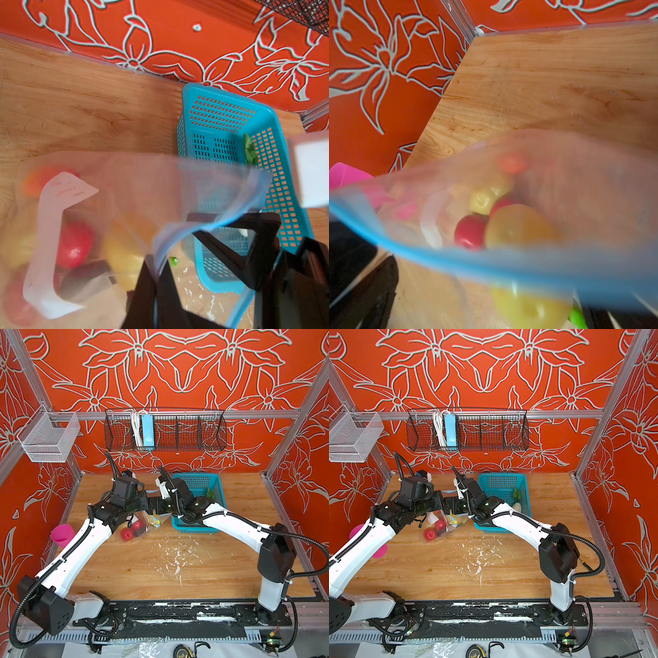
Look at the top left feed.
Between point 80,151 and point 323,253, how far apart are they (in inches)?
14.18

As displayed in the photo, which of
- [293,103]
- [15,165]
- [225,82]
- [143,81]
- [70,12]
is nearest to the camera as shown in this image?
[15,165]

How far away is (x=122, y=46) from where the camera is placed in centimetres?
44.5

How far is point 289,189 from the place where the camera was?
0.419 metres

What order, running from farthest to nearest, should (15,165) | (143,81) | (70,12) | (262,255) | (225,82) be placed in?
(225,82)
(143,81)
(70,12)
(15,165)
(262,255)

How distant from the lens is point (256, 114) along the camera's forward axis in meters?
0.476

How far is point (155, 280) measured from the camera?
7.6 centimetres

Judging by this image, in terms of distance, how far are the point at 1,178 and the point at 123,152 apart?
0.697 feet

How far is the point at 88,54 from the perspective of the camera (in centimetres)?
45.7

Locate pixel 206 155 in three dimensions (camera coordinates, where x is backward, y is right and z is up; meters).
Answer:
(-0.478, 0.105, 0.022)

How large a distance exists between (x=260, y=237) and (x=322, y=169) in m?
0.096

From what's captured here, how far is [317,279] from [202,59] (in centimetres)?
50.6

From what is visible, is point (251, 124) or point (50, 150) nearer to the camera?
point (50, 150)

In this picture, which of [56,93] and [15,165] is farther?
[56,93]

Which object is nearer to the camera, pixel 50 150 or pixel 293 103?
pixel 50 150

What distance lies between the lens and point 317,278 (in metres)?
0.118

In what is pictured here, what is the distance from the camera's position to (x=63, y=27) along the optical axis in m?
0.394

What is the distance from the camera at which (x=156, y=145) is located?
17.06 inches

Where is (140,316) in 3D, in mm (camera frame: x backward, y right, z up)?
(-62, -8, -46)

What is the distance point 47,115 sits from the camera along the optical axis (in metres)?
0.356

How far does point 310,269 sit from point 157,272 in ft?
0.355

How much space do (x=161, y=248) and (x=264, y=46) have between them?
57.0 cm

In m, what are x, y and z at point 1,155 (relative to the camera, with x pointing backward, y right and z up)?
(-0.303, -0.283, 0.015)
